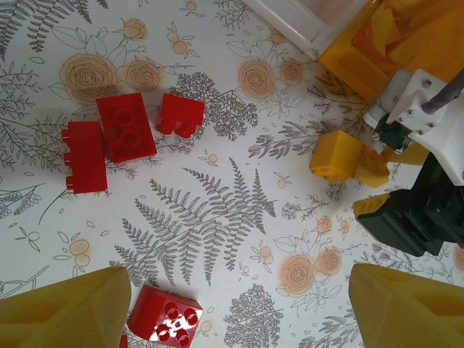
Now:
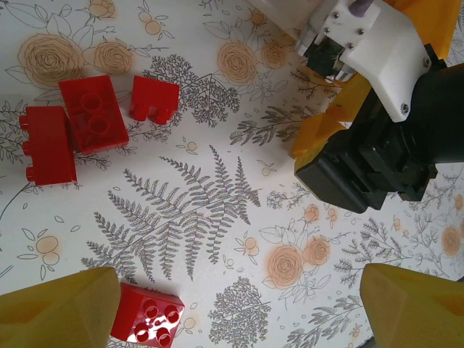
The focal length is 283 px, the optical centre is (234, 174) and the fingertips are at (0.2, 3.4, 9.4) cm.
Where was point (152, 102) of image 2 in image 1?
[179, 118]
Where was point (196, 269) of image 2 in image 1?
[213, 275]
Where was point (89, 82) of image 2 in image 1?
[123, 99]
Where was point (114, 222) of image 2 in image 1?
[139, 228]
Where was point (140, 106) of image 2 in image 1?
[167, 121]
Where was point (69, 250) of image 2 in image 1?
[98, 253]
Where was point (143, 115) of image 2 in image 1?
[170, 129]
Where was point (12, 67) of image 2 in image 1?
[54, 84]
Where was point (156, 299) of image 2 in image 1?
[176, 301]
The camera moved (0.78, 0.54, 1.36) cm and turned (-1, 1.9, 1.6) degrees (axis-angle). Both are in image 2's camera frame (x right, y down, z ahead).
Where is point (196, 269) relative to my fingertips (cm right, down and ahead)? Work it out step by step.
Match in image 1: (213, 275)
Lens distortion: small, but the shift is too small to rely on once the turn is undone
Depth by eye ~ 23.2 cm
Right of the camera = (x - centre x) * depth / focal length = (196 - 234) * 23.2 / 283 = -3.1 cm
Down from the camera = (y - centre y) * depth / focal length = (269 - 174) * 23.2 / 283 = 7.8 cm
From the fingertips = (right, down, depth) - fingertips = (-3.1, 7.8, 23.2) - (0.2, 3.4, 9.4) = (-3.3, 4.4, 13.8) cm
Between the fingers? no
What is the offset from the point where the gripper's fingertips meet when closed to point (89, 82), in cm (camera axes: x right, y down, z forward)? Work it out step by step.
Match in image 1: (123, 99)
Lens distortion: small
With the camera's turn undone = (123, 99) rotated by (1, -1.9, -1.6) degrees = (109, 96)
Shift in x = 109 - 89 = 20 px
Pixels from centre = 109 - 234 = -125 px
Depth = (focal length * move right - pixels from centre * move ahead) / shift = (283 * 0.78 - (-125) * 1.36) / 20 = (220.74 - (-170)) / 20 = 390.74 / 20 = 19.5 cm
Right of the camera = (x - centre x) * depth / focal length = (89 - 234) * 19.5 / 283 = -10.0 cm
Down from the camera = (y - centre y) * depth / focal length = (82 - 174) * 19.5 / 283 = -6.3 cm
From the fingertips = (right, down, depth) - fingertips = (-10.0, -6.3, 19.5) - (0.2, 3.4, 9.4) = (-10.2, -9.7, 10.1) cm
Between the fingers? no
